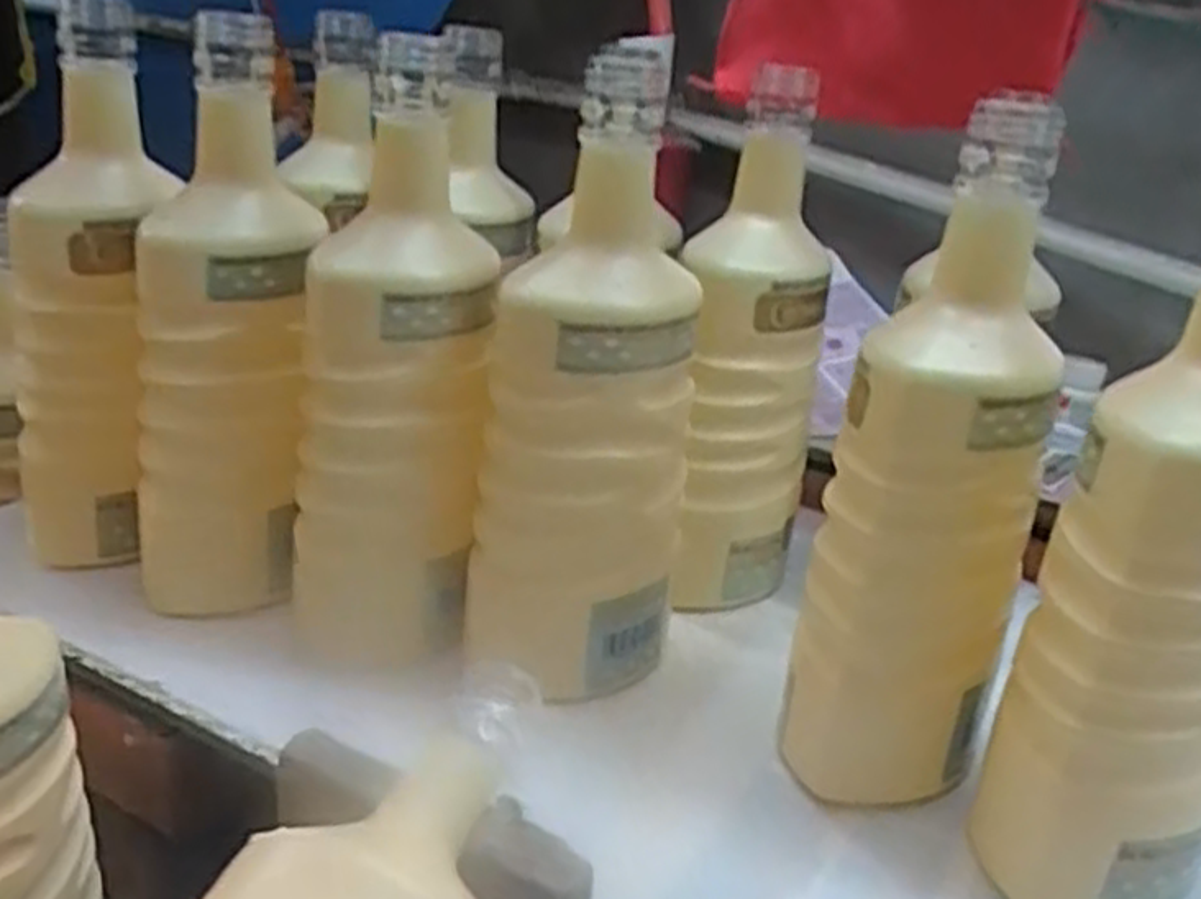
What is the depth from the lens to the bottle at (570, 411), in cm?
45.9
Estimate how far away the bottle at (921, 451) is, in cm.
40.8
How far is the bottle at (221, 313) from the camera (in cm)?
47.7
